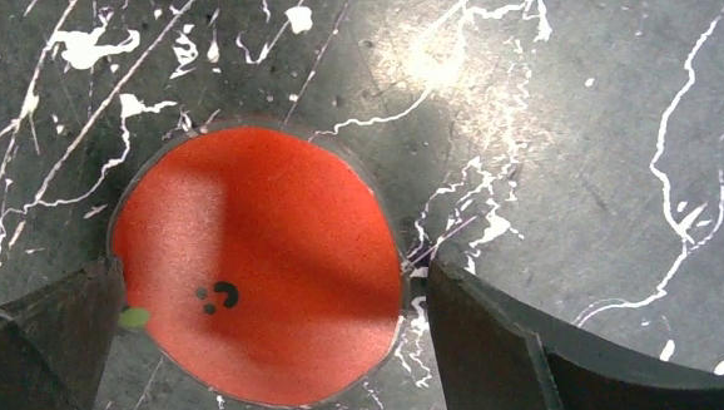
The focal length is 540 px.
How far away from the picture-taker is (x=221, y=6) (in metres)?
0.13

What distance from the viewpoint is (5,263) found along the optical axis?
0.475 feet

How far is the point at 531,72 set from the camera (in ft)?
0.47

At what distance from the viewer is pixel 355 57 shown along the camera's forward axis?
0.14 metres

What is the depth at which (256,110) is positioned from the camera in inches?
5.49

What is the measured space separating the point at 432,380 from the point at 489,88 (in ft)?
0.28

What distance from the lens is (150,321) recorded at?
0.15 metres

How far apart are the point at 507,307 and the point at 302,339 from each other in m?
0.07

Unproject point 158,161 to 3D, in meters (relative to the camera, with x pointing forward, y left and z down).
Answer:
(0.139, 0.054, -0.012)

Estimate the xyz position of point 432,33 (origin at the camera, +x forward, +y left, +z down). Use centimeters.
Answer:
(13.8, -1.7, -4.3)

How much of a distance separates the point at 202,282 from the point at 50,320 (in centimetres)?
5.3

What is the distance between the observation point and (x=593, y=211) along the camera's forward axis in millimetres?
155

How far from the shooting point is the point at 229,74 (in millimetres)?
136

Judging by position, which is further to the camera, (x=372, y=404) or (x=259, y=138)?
(x=372, y=404)

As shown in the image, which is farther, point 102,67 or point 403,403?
point 403,403

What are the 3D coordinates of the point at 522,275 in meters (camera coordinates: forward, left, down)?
(0.159, -0.045, 0.020)

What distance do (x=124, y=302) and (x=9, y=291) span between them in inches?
1.38

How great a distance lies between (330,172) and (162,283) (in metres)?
0.06

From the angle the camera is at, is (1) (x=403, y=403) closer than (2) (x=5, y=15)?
No

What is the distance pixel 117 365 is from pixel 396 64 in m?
0.12

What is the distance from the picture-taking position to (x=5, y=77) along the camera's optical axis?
5.15 inches
